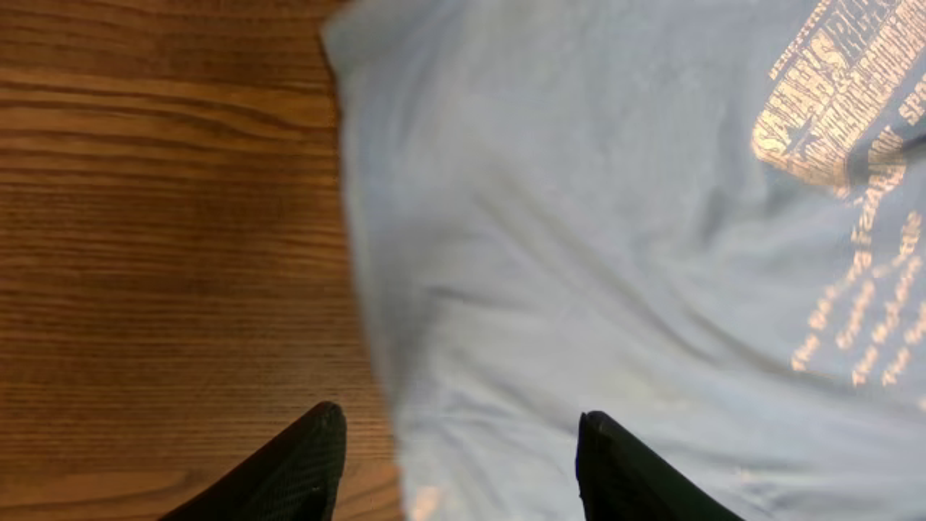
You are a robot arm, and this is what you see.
To grab the fabric at <634, 167>, do I steer left or right? right
Which direction along the image's vertical axis must the gripper shift to point at the fabric at <634, 167>? up
